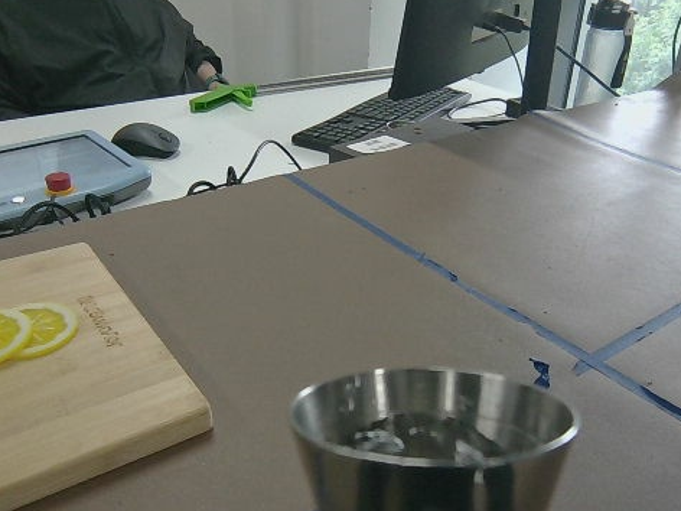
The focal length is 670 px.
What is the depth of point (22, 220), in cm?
77.4
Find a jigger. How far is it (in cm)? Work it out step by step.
Pixel: (433, 464)
Edges: (315, 497), (550, 497)
Size in the image = 550 - 315 = 235 px
Real size ~ 5.2 cm
Depth = focal length * real size / size in the image = 670 * 5.2 / 235 = 14.8 cm
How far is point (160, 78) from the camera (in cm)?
146.2
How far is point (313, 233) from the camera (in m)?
0.607
